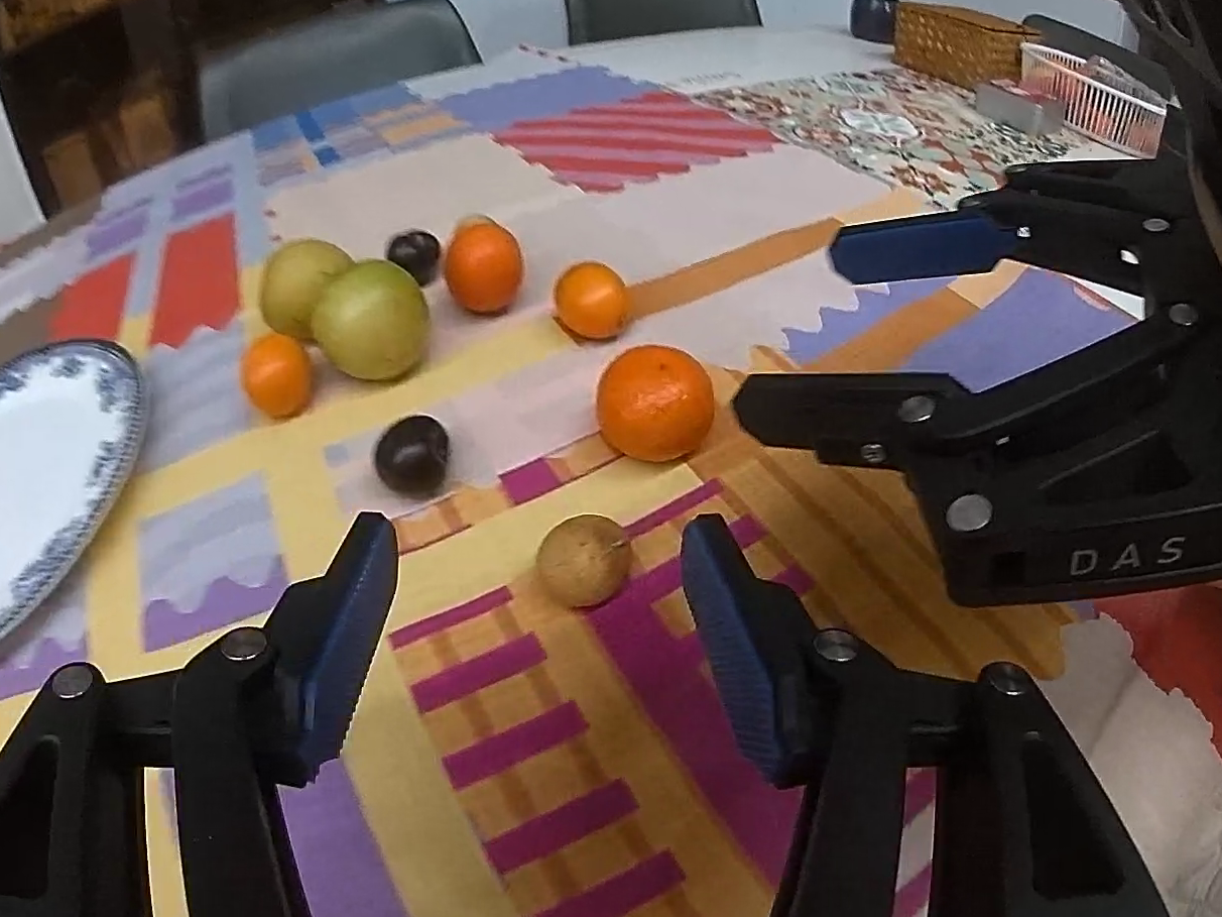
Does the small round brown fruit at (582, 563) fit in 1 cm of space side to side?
No
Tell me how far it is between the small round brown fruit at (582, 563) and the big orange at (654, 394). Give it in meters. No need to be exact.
0.06
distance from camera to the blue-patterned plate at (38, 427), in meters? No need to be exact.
0.25
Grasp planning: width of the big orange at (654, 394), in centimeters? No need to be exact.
4
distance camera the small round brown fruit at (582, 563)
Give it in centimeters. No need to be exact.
16
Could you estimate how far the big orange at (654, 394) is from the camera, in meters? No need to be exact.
0.19
